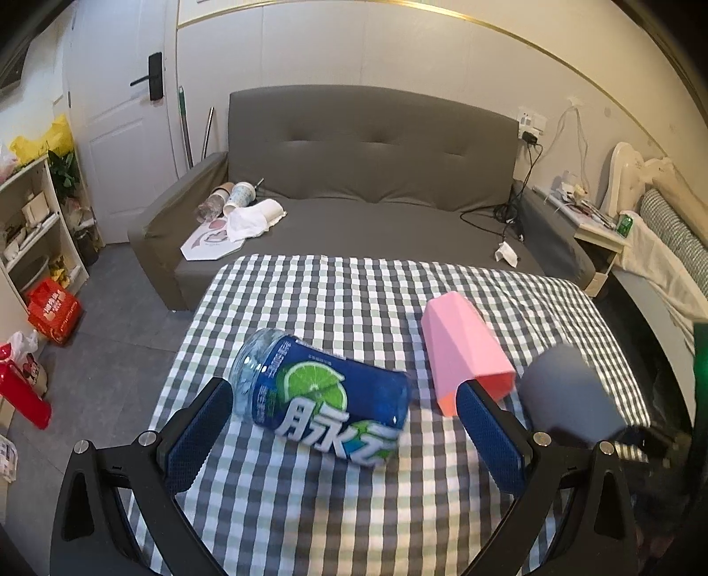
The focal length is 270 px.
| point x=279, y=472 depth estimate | 16.4 cm. |
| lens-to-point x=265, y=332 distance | 17.4 cm. |
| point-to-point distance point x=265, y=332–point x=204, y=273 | 61.9 cm. |
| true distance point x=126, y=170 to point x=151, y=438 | 163.2 cm. |
